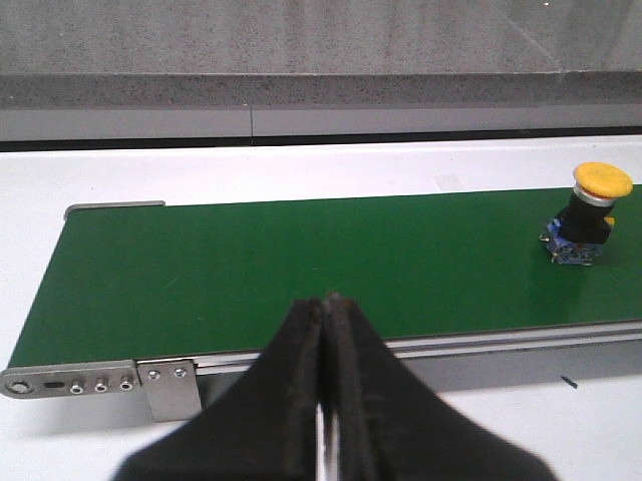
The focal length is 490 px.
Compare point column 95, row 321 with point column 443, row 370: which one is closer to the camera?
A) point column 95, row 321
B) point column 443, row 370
A
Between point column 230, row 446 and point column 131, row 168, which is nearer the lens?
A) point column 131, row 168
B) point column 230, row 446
B
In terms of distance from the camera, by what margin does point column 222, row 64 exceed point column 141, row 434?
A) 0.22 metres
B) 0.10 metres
A
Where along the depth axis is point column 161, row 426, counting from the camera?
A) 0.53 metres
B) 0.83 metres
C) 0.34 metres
C
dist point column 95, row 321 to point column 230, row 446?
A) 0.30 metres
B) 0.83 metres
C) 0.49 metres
A
